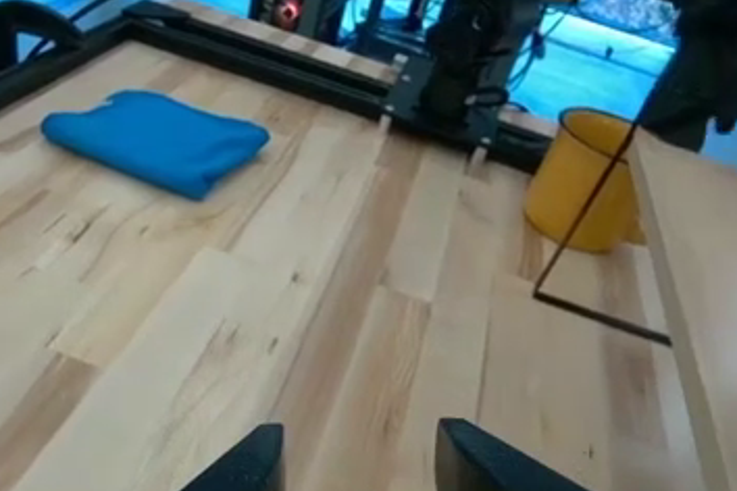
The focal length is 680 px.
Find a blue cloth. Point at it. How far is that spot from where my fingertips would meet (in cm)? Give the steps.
Where the fingertips would meet: pixel (358, 451), depth ≈ 11.0 cm
Blue cloth: pixel (175, 146), depth ≈ 57.7 cm
Ahead = object depth − fingertip depth = 57.7 − 11.0 = 46.7 cm
Right of the fingertips ≈ -11.3 cm
Down from the fingertips ≈ -17.9 cm
Straight-line distance = √(ahead² + right² + down²) = √(46.7² + (-11.3)² + (-17.9)²) = 51.3 cm
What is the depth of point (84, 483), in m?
0.336
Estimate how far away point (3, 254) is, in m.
0.446
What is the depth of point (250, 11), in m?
2.551
